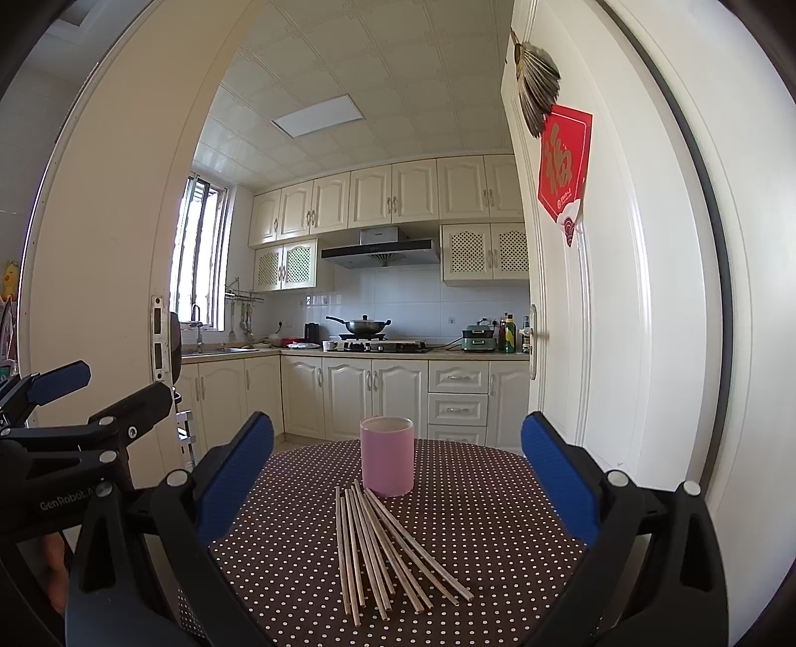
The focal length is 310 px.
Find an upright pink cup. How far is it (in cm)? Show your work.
Location: (387, 456)
Edges: (360, 456), (414, 456)
Apparent size = 414 - 360 = 54 px
True size: about 7.5 cm
Distance = focal length * true size / apparent size = 310 * 7.5 / 54 = 43.1 cm
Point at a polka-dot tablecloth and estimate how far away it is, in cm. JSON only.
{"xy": [498, 528], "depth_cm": 30.3}
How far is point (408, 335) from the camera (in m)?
2.519
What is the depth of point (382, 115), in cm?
162.1
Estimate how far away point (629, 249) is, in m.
0.377
